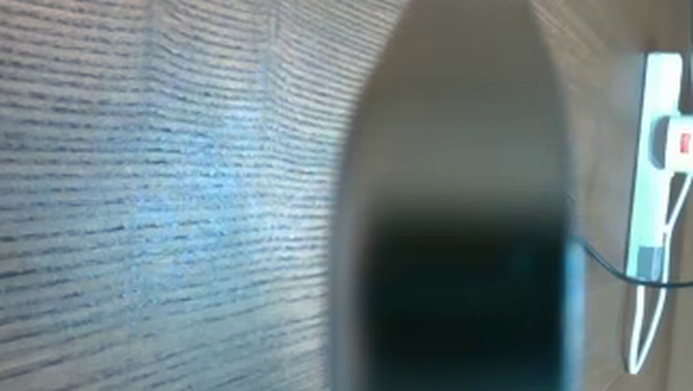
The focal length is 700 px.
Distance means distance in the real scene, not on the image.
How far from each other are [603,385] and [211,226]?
476mm

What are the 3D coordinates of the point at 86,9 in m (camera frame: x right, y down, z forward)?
(-0.046, -0.034, 0.140)

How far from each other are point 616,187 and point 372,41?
37.4 cm

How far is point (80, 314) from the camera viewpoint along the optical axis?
14.1cm

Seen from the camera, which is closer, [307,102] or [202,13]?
[202,13]

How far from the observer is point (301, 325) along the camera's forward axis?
7.82 inches

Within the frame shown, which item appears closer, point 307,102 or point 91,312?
point 91,312

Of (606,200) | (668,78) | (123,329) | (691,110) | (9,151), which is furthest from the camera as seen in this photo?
(691,110)

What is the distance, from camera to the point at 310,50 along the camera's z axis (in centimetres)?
19.4

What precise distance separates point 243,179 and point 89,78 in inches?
1.79

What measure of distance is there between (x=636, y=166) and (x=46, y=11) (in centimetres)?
53.9

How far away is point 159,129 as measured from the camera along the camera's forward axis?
15.4 cm

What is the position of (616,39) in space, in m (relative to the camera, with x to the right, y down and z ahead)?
(0.195, -0.113, 0.485)

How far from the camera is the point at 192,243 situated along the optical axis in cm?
16.3

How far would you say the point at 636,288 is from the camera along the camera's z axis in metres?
0.632

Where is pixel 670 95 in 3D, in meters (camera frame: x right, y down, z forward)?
(0.281, -0.088, 0.576)

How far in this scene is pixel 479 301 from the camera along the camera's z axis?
0.047 m

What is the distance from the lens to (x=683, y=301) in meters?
0.888

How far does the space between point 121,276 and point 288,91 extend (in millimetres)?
65

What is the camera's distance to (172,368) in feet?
0.526

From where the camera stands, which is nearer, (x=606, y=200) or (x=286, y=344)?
(x=286, y=344)

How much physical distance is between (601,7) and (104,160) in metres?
0.385

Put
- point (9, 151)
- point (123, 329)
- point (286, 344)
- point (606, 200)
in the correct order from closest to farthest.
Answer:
1. point (9, 151)
2. point (123, 329)
3. point (286, 344)
4. point (606, 200)
